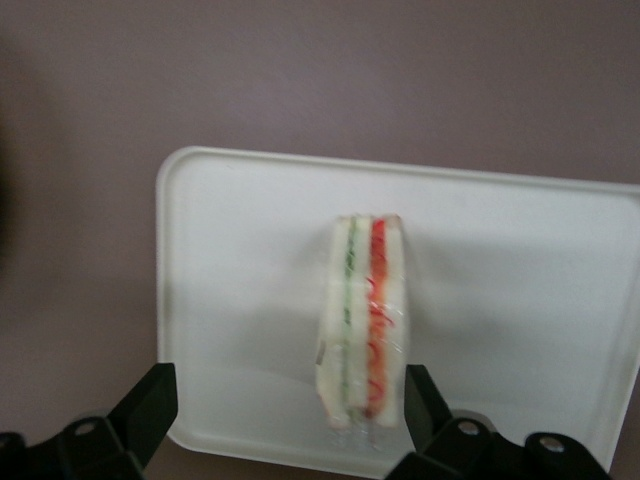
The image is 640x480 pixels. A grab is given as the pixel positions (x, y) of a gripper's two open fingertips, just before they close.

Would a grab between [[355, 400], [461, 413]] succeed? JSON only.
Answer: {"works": false, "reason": "finger_hits_object"}

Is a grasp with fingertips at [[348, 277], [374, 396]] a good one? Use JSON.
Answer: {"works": false, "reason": "too_narrow"}

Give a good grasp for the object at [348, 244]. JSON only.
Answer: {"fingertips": [[308, 310], [421, 323]]}

